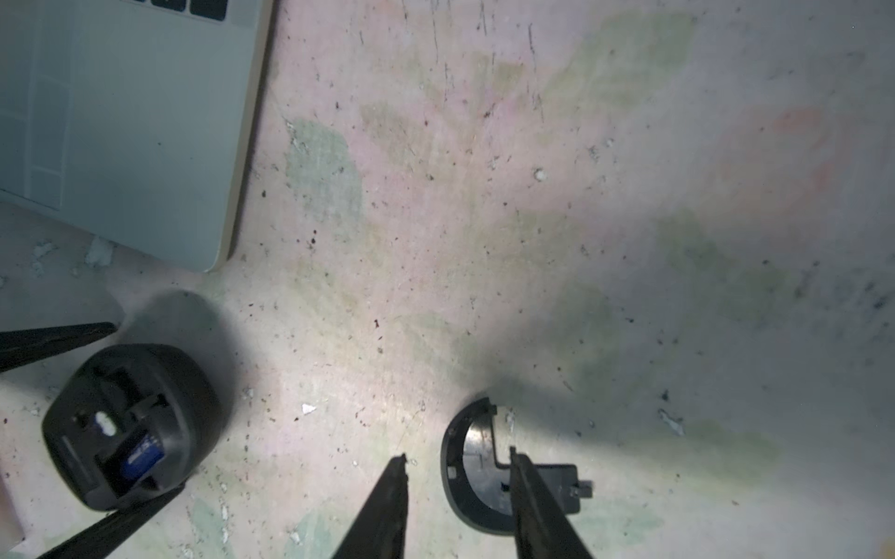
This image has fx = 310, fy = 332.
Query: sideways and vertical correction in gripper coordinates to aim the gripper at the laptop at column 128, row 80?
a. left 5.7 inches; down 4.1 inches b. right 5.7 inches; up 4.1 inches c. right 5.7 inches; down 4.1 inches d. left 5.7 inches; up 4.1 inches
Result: d
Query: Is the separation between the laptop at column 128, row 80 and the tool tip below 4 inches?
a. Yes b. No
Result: b
